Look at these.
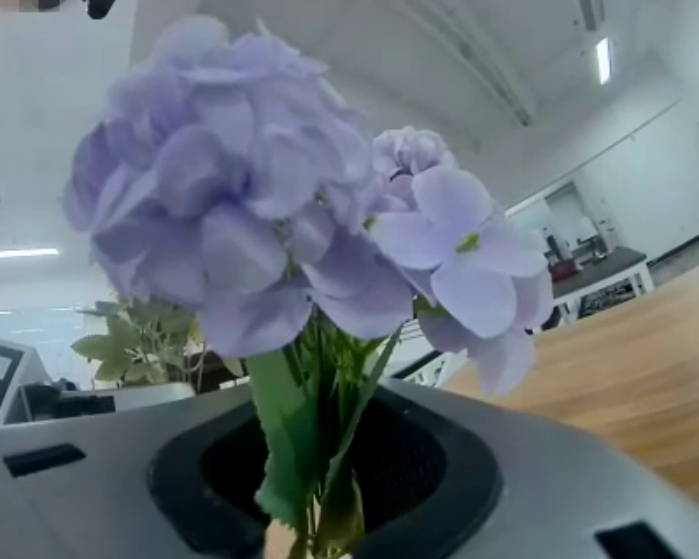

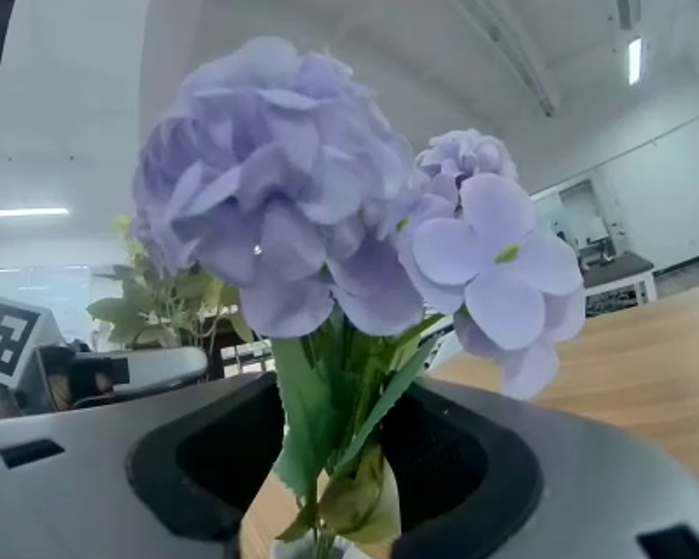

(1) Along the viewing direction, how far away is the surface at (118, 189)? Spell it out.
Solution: two hundred forty-one centimetres
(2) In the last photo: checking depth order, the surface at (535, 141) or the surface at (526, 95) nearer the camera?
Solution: the surface at (526, 95)
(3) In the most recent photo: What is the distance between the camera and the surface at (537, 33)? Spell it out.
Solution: one hundred eighty-four centimetres
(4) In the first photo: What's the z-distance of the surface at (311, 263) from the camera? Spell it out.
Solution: six centimetres
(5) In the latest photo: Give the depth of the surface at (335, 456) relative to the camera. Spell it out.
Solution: ten centimetres
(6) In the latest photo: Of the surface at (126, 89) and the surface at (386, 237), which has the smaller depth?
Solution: the surface at (386, 237)
